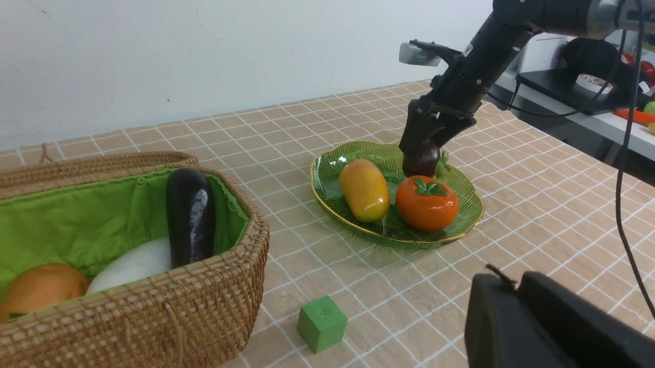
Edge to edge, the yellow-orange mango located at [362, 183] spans 59 millimeters.
